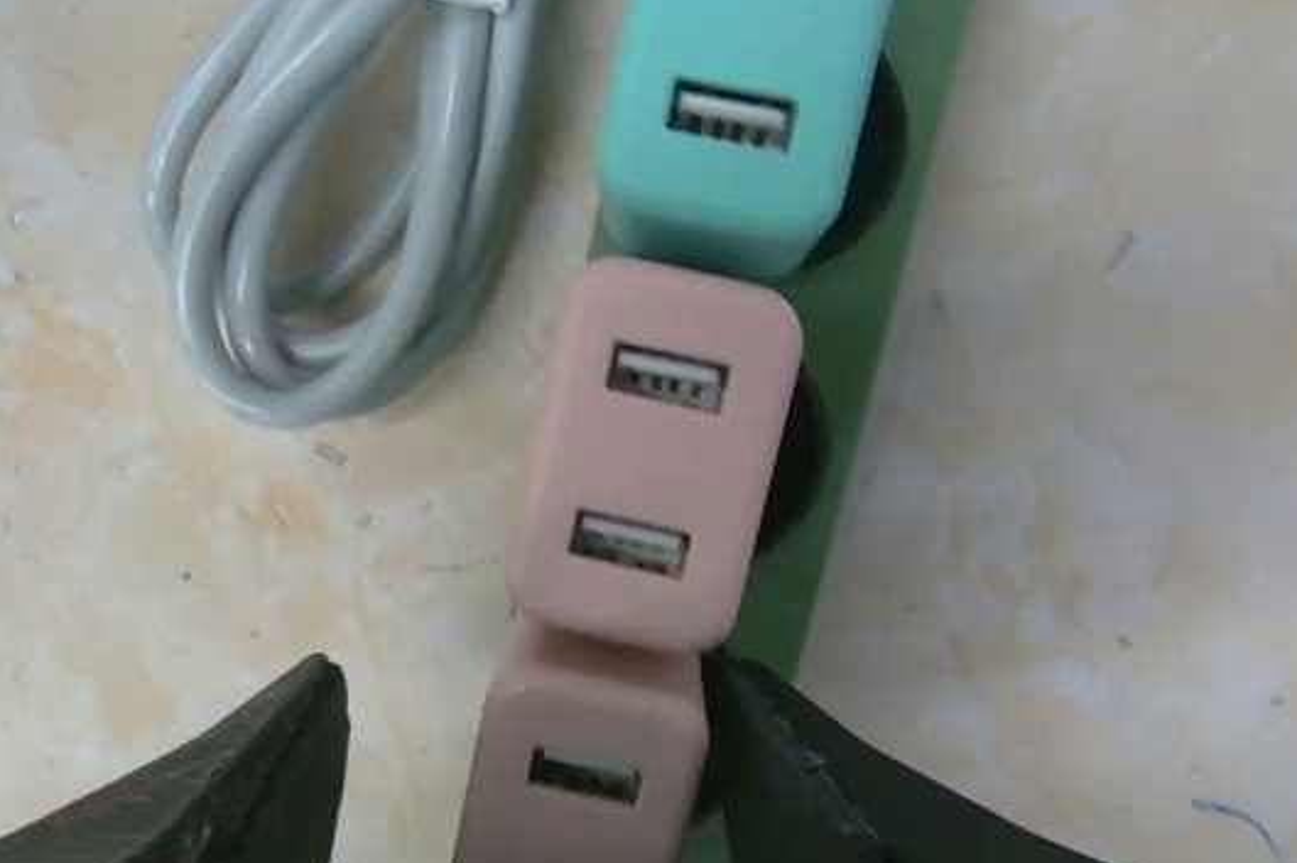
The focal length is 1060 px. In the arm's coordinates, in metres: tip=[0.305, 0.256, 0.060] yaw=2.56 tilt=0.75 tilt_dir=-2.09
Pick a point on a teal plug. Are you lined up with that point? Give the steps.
Teal plug: pixel (756, 23)
Where the gripper would land if lowered straight down: (536, 678)
Offset right in the image: about 0.024 m
Offset up in the image: about 0.075 m
Image right, in the arm's axes = (cos(yaw), sin(yaw)) = (cos(2.56), sin(2.56)) = (-0.836, 0.549)
Image up, in the arm's axes = (-sin(yaw), cos(yaw)) = (-0.549, -0.836)
Move = offset right * image right + offset up * image up = 0.024 * (-0.836, 0.549) + 0.075 * (-0.549, -0.836) = (-0.061, -0.050) m
Target = tip + move = (0.305, 0.256) + (-0.061, -0.050) = (0.244, 0.206) m
Length of the move = sqrt((-0.061)^2 + (-0.050)^2) = 0.079 m
Lined up (within 0.02 m)? 0.079 >= 0.02, so no
